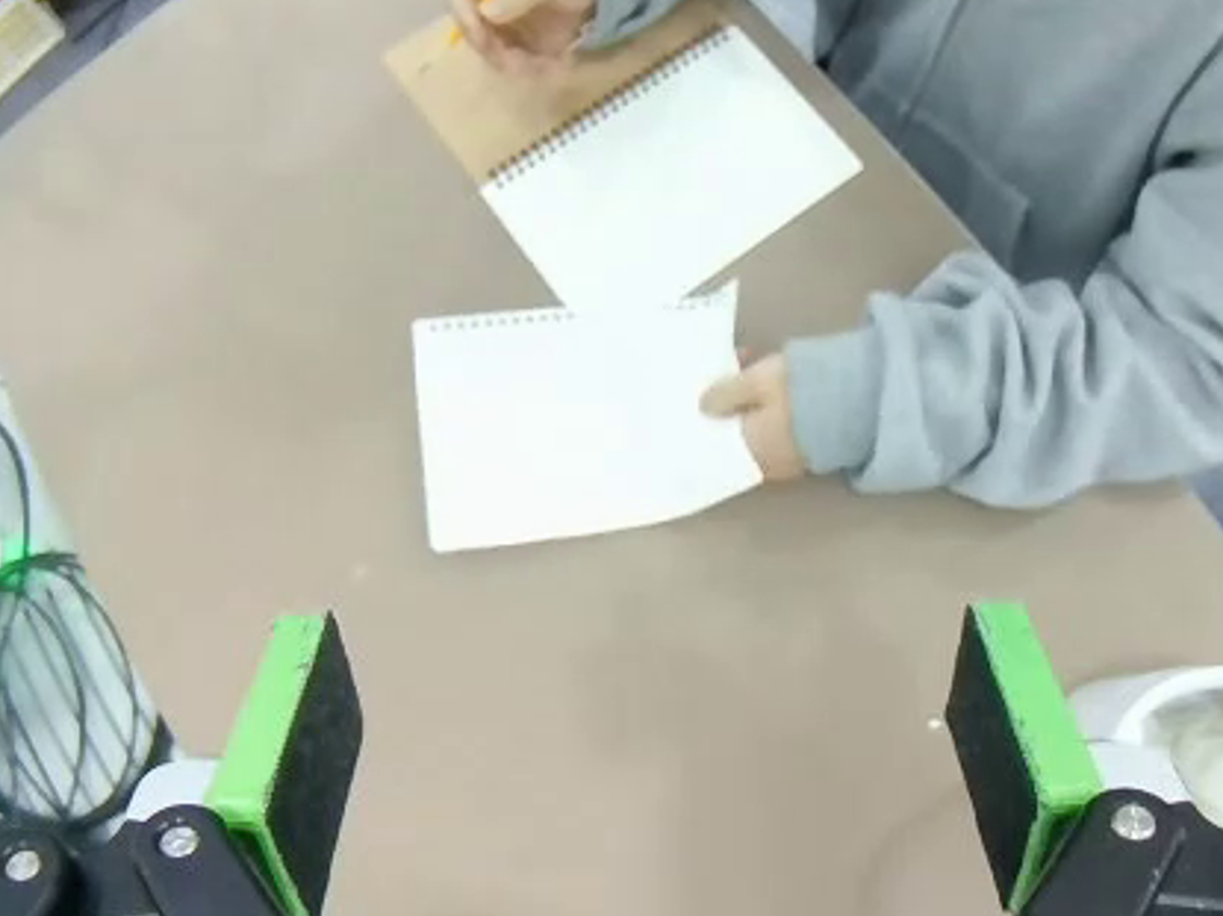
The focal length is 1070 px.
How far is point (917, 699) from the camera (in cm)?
58.8
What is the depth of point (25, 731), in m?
0.71
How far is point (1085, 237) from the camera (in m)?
0.70
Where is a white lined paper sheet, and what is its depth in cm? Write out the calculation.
Position in the image: (564, 428)
Edge pixels: (423, 437), (695, 406)
Size in the image = √((695 - 423)² + (437 - 406)²) = 274 px
Actual size ≈ 16.7 cm
Distance from the camera = focal length · actual size / size in the image = 1070 · 16.7 / 274 = 65.2 cm
